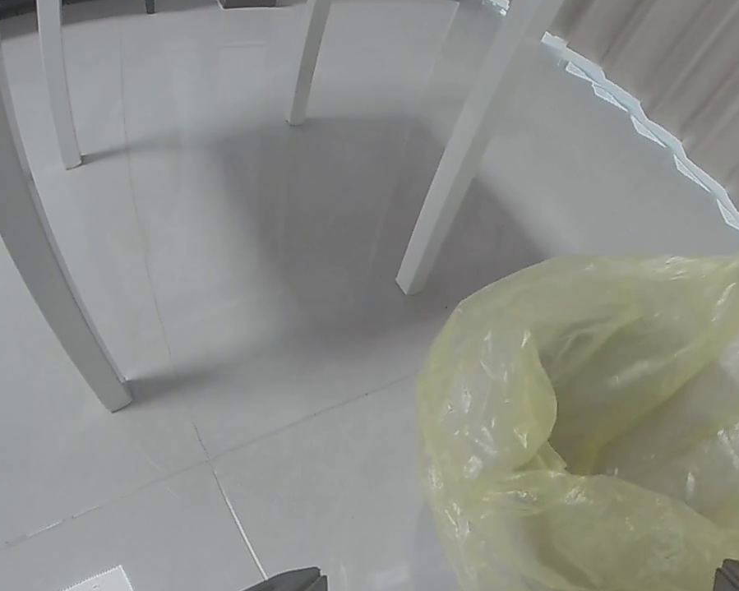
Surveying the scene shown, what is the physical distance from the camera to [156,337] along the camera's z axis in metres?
0.430

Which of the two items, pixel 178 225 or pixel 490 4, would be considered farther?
pixel 490 4

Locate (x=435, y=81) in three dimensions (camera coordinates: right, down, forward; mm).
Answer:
(126, -493, 944)

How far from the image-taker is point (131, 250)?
490 millimetres

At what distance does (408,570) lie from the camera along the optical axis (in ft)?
1.068

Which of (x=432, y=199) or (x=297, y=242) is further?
(x=297, y=242)

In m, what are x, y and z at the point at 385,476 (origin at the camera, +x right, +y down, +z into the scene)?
(0.009, 0.166, 0.379)

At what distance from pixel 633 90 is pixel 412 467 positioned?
1558mm

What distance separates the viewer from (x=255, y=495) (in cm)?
35.2

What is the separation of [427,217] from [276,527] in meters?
0.325

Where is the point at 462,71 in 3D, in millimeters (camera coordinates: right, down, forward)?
(206, -584, 1039)

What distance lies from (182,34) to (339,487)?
94.9 centimetres

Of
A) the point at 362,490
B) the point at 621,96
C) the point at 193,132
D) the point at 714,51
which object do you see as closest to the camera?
the point at 362,490

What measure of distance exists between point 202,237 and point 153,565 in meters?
0.350

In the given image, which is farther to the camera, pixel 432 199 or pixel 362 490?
pixel 432 199

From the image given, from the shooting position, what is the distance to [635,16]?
1209mm

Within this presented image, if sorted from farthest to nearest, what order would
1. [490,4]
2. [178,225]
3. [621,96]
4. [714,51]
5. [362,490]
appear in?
[490,4]
[621,96]
[714,51]
[178,225]
[362,490]

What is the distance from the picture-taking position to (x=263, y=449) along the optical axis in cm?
37.9

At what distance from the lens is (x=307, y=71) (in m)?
0.631

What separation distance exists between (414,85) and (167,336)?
73.5cm

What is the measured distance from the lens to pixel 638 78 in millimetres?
1257

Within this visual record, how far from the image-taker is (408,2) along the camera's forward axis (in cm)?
134.2

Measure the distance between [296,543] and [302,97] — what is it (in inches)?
23.96
